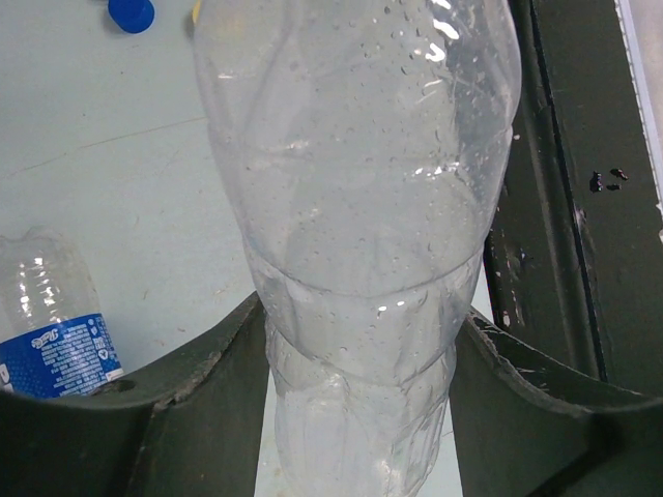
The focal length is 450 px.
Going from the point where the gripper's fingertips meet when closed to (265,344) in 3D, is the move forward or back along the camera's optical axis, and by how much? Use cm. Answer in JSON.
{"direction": "back", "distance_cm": 1.8}

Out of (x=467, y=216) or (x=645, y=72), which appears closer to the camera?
(x=467, y=216)

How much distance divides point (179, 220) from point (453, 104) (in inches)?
11.51

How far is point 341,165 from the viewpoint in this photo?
0.07m

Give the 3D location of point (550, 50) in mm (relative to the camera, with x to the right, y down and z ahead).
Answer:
(157, -142, 304)

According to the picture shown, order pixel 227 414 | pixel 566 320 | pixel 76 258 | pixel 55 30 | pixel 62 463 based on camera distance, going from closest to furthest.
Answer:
pixel 62 463
pixel 227 414
pixel 566 320
pixel 76 258
pixel 55 30

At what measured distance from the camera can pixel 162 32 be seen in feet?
1.14

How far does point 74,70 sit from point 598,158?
0.39m

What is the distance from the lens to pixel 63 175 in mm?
347

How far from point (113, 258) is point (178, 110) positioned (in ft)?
0.39

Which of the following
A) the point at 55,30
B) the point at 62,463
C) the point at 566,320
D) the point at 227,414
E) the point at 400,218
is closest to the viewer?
the point at 62,463

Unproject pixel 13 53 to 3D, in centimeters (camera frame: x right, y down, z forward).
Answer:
(-24.3, -15.0, 36.1)

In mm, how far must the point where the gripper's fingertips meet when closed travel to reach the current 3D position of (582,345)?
216

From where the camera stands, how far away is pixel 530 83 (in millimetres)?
306

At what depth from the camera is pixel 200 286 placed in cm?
32.7

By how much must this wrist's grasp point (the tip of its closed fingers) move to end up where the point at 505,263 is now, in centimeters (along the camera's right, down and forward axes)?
(11.0, -0.8, 15.0)

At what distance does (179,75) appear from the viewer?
1.125 feet

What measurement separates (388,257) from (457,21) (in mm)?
40

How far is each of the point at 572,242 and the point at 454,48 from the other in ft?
0.89

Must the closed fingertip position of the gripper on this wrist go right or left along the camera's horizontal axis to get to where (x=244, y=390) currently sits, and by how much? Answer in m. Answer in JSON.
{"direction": "left", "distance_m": 0.031}

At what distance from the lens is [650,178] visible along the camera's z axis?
0.29m

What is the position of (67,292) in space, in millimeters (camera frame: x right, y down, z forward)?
(-169, 28, 300)

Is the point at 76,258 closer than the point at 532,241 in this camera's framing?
No

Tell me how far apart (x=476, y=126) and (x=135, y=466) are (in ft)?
0.24

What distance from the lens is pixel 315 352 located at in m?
0.10

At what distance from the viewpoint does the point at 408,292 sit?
0.272 feet
